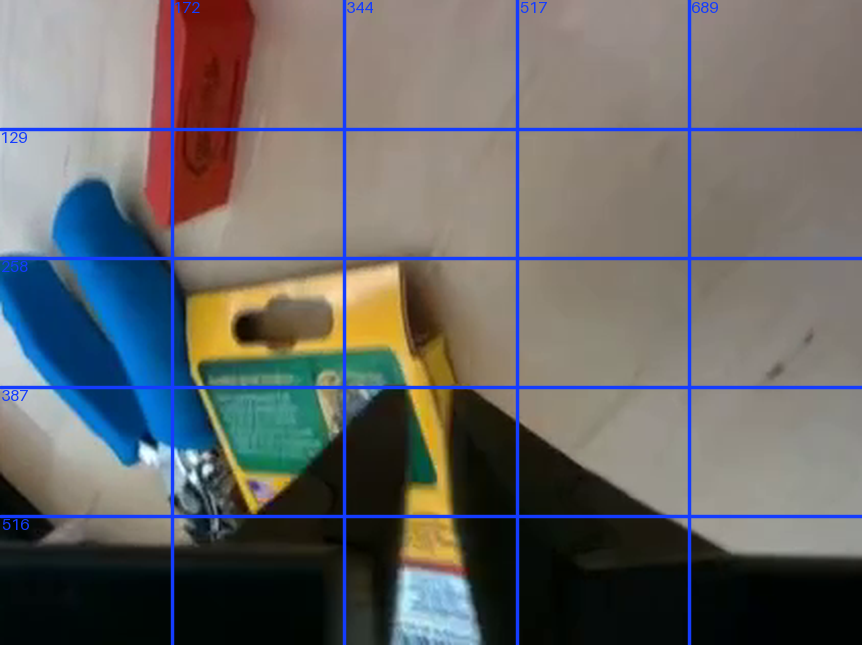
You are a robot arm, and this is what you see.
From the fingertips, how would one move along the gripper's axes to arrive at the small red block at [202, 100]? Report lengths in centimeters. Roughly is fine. Should be 4 centimetres to the left, 5 centimetres up and 4 centimetres forward.
